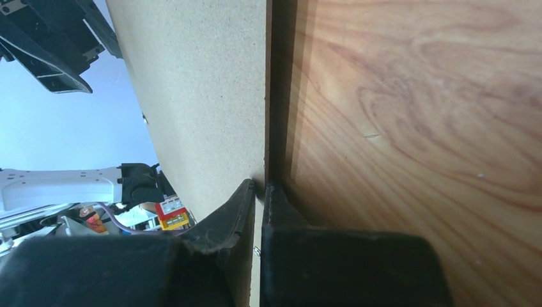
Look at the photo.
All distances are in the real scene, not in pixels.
What is the direct line distance between pixel 79,82 and pixel 80,78?
6 millimetres
Check whether the distance from the camera to pixel 80,78 is below 400 millimetres.
Options: No | Yes
Yes
Estimate the camera's range to pixel 399,13.
Options: 97 millimetres | 58 millimetres
58 millimetres
Find the real distance, not the image one, between pixel 372,135 and pixel 278,178.
Options: 78 millimetres | 326 millimetres | 38 millimetres | 160 millimetres
78 millimetres
Tell me the distance from the viewpoint to pixel 79,82.
Options: 311 millimetres | 117 millimetres | 191 millimetres
311 millimetres
